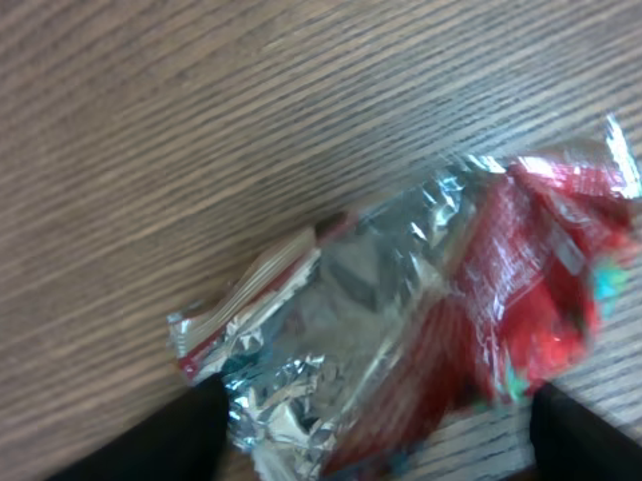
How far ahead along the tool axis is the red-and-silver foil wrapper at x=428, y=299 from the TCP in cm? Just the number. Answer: 2
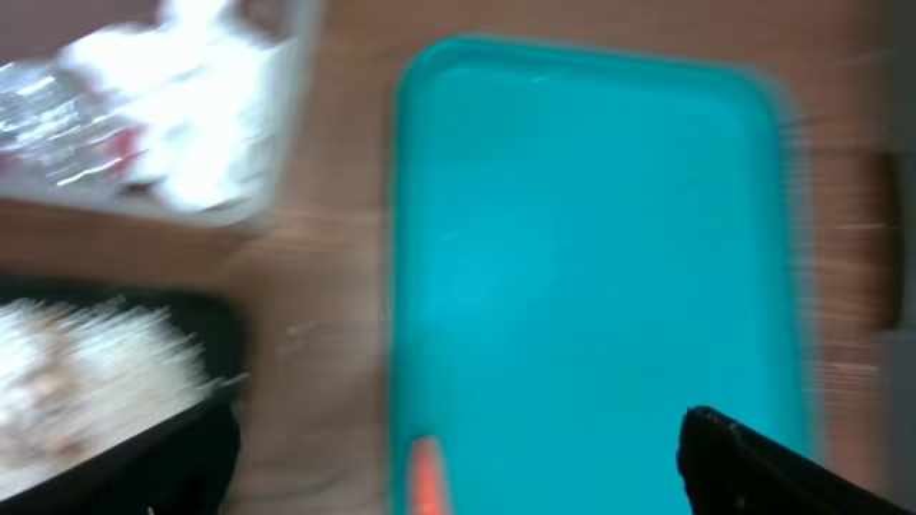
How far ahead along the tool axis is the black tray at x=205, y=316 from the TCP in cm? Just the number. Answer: 16
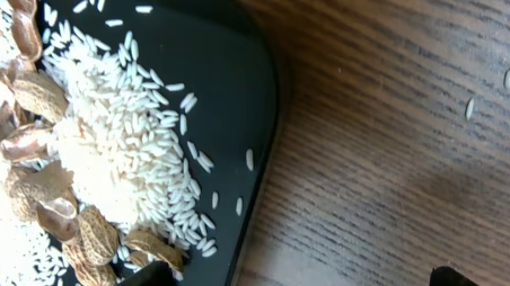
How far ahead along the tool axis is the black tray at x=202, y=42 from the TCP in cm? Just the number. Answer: 5
